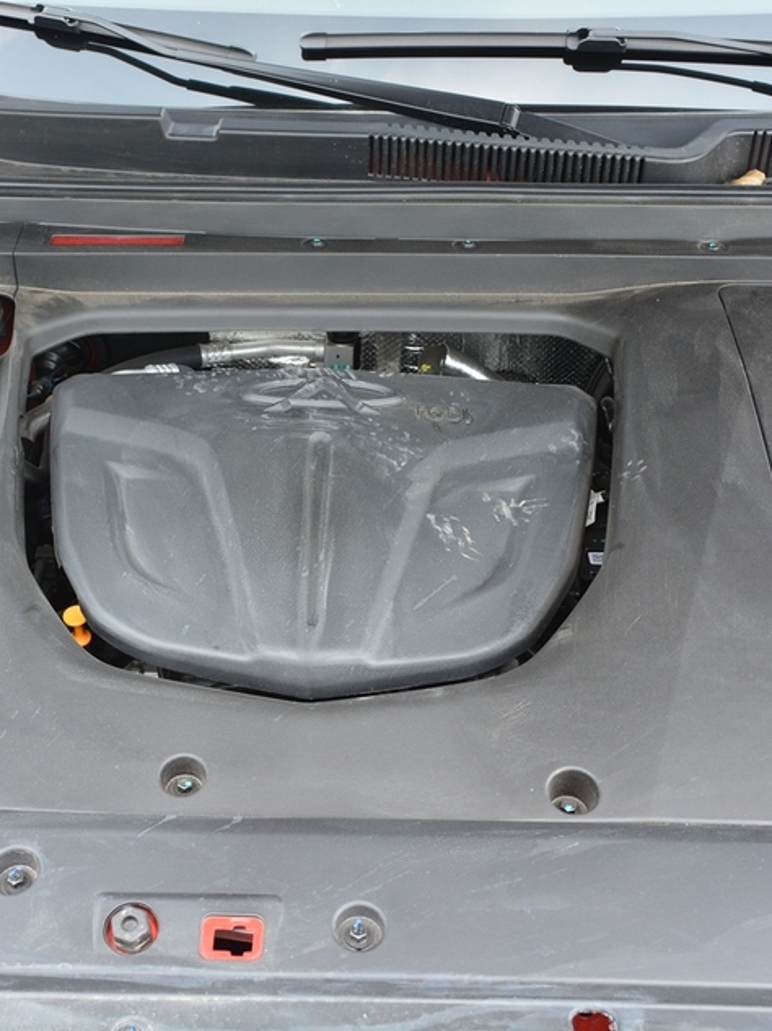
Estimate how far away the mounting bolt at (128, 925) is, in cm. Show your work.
Edges: (105, 929), (158, 929)
Real span ≈ 3.3 cm
Apparent span = 158 − 105 = 53 px
Focal length ≈ 1420 px
Depth = focal length × real span ÷ apparent span = 1420 × 3.3 ÷ 53 = 88.4 cm
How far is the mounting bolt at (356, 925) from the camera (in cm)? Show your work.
Edges: (334, 928), (384, 928)
Real span ≈ 3.1 cm
Apparent span = 384 − 334 = 50 px
Depth = focal length × real span ÷ apparent span = 1420 × 3.1 ÷ 50 = 88.0 cm
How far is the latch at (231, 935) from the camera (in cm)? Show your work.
Edges: (200, 938), (264, 938)
Real span ≈ 3.9 cm
Apparent span = 264 − 200 = 64 px
Depth = focal length × real span ÷ apparent span = 1420 × 3.9 ÷ 64 = 86.5 cm
